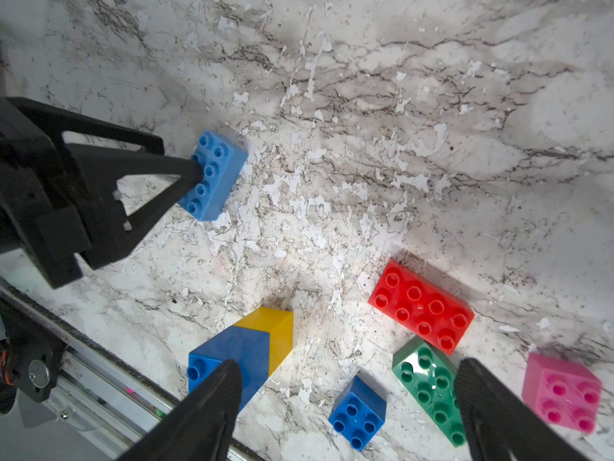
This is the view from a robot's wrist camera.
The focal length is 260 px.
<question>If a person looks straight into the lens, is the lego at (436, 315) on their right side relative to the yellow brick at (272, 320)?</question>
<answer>no</answer>
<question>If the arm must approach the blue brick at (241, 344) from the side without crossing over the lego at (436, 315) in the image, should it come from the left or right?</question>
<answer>left</answer>
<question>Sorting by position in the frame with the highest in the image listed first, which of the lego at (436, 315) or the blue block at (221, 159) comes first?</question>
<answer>the blue block</answer>
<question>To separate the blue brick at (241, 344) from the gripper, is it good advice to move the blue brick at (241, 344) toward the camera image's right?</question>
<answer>no</answer>
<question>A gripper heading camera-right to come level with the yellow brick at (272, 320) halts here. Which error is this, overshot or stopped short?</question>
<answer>overshot</answer>
